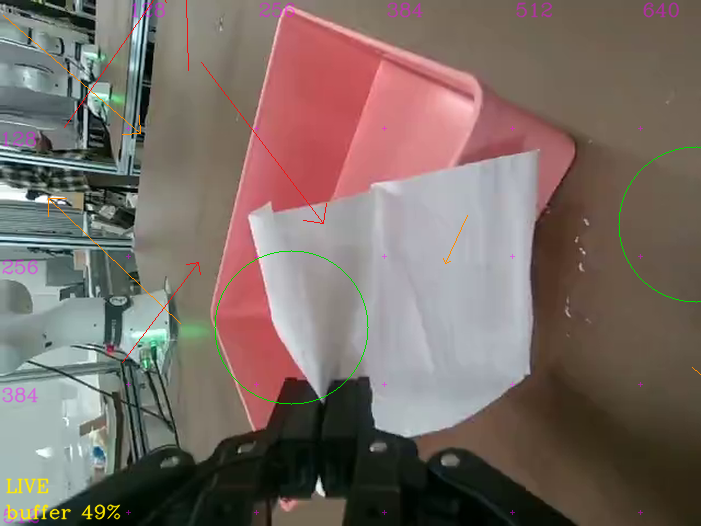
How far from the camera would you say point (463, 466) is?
0.096 m

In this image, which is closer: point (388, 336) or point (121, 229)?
point (388, 336)

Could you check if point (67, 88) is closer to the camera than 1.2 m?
no

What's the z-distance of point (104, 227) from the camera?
4.717 m

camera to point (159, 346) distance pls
1.036 m

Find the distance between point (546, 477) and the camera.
0.257 m

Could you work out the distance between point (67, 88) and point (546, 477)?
2.892 m

